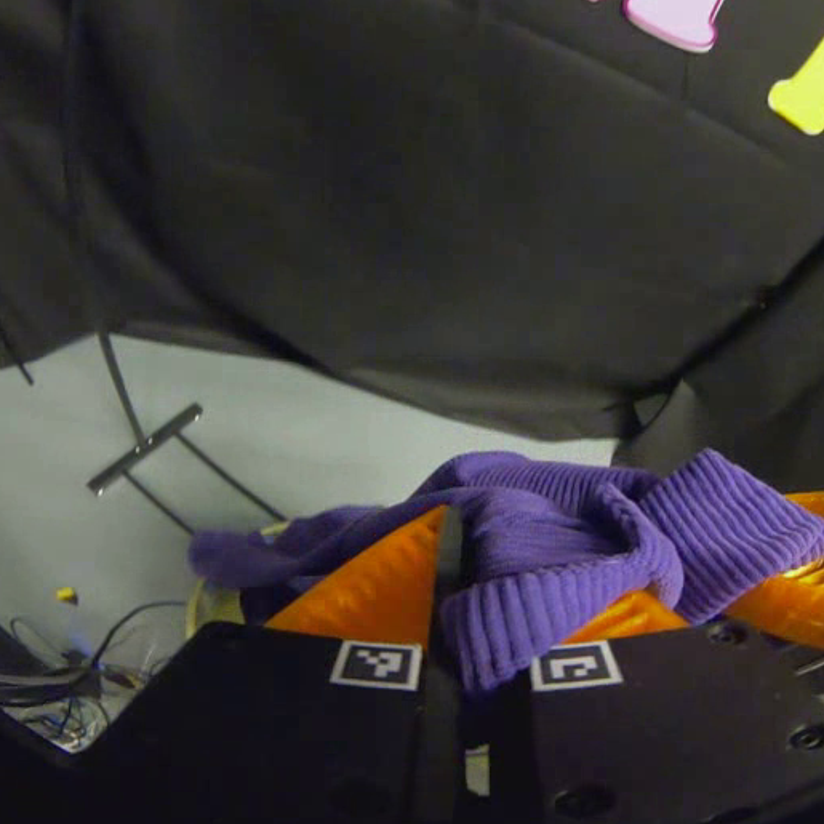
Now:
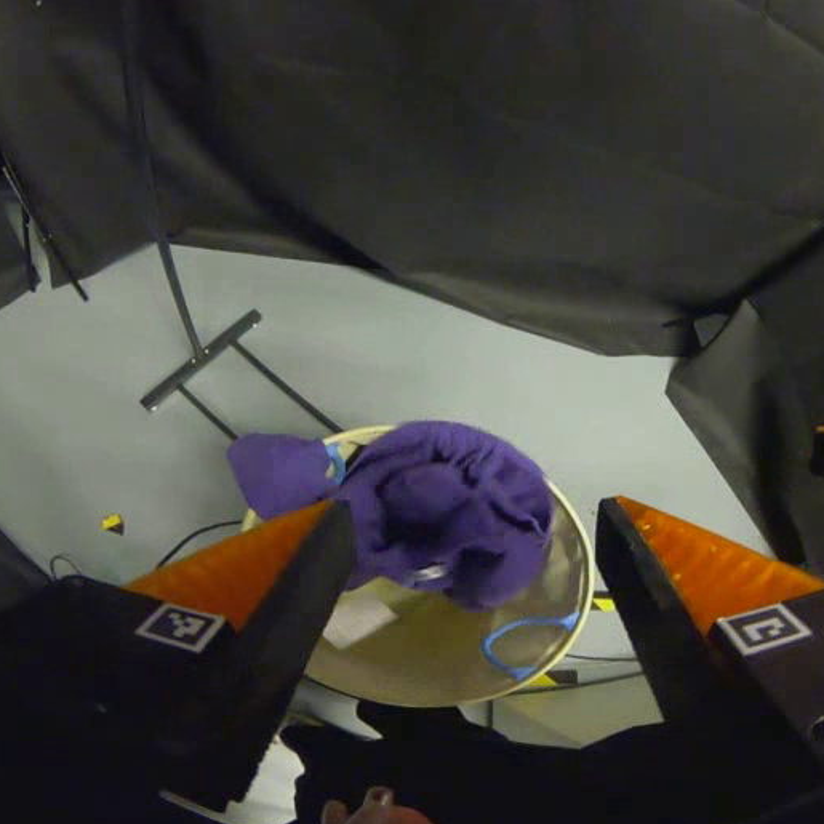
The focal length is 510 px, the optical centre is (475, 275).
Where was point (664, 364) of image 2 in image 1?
[607, 446]
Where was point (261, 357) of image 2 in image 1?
[204, 448]
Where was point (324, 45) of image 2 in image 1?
[258, 145]
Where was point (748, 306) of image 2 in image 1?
[685, 385]
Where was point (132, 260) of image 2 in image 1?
[74, 348]
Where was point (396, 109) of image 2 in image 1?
[327, 209]
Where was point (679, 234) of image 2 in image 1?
[609, 322]
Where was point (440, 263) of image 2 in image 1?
[376, 358]
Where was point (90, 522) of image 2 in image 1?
[45, 591]
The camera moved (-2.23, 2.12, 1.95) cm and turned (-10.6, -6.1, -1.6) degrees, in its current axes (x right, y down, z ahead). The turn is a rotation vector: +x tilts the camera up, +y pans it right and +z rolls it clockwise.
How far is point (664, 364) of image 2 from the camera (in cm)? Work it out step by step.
Match in image 1: (607, 446)
Lens distortion: too large to triangulate
Depth by eye ≈ 99.3 cm
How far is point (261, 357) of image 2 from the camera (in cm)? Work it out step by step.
Match in image 1: (204, 448)
Lens distortion: too large to triangulate
Depth by eye ≈ 81.4 cm
